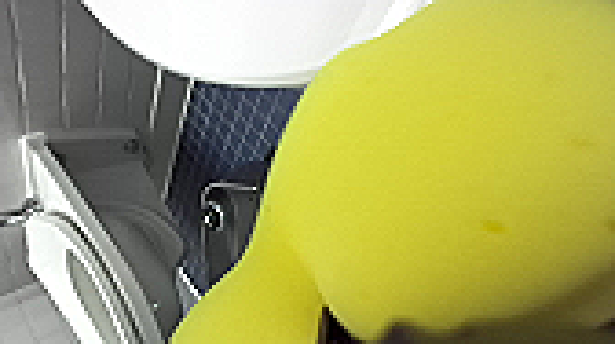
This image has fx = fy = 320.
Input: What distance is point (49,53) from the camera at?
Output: 27.4 in.
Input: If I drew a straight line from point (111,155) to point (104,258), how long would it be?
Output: 16.0 in.
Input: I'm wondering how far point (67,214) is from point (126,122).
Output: 13.4 in.
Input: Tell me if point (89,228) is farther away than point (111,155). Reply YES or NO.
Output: NO.
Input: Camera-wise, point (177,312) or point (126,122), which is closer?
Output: Point (177,312).
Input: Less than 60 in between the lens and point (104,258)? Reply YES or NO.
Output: YES.
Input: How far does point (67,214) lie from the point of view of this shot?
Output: 27.8 in.
